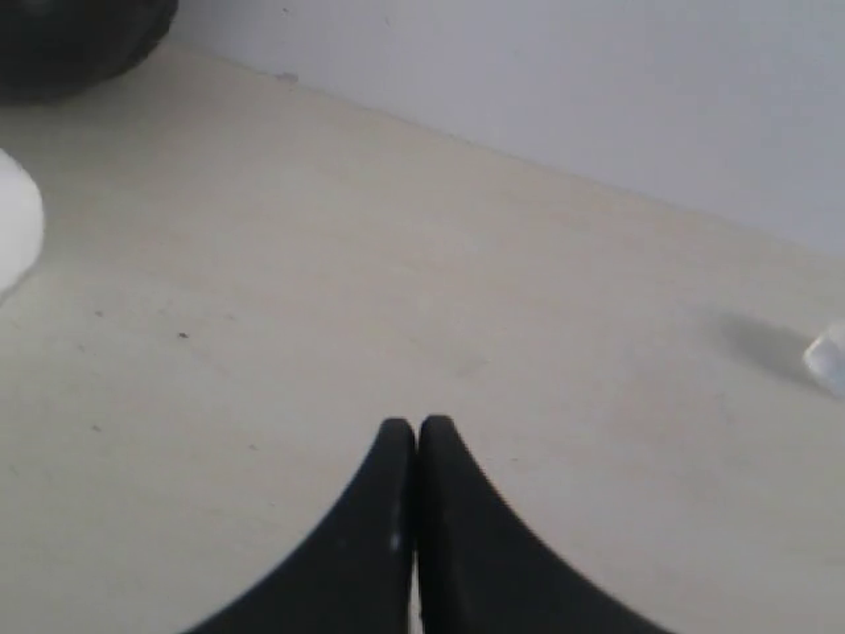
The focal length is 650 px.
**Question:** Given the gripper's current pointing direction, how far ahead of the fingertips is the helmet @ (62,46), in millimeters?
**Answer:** approximately 351 millimeters

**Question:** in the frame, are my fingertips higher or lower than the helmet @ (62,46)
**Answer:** lower

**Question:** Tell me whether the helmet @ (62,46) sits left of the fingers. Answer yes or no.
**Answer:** yes

